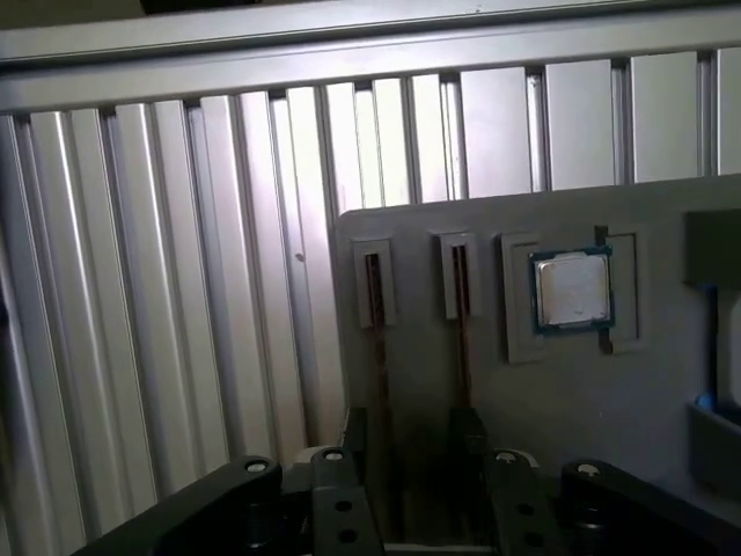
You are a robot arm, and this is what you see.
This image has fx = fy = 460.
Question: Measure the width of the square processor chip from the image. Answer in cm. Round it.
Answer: 3 centimetres

